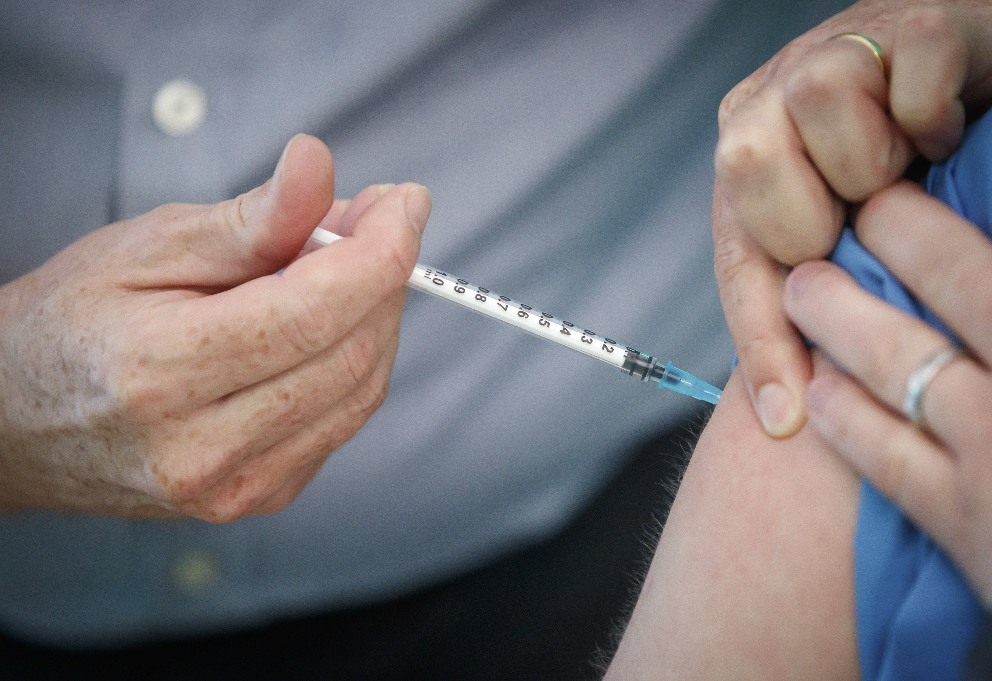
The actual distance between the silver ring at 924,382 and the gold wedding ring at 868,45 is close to 0.097 meters.
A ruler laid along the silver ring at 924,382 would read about 0.019 meters.
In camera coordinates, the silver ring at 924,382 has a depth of 0.170 meters.
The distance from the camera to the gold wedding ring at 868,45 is 0.202 meters.
